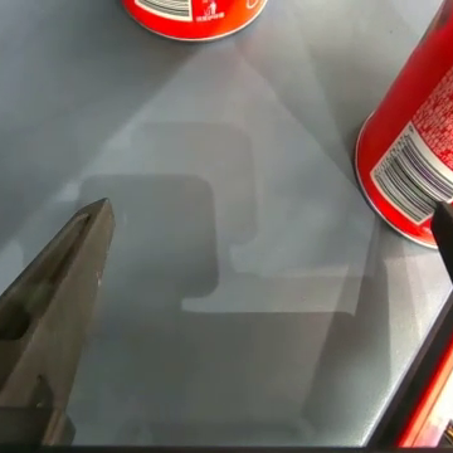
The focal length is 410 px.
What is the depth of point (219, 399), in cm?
13.2
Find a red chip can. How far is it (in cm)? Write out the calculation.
Position in the image: (174, 20)
Edge pixels: (137, 20), (252, 20)
Size in the image = 252 - 137 = 115 px
True size ≈ 4.8 cm
Distance = focal length * true size / size in the image = 410 * 4.8 / 115 = 17.1 cm
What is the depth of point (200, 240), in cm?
14.9
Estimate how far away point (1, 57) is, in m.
0.172
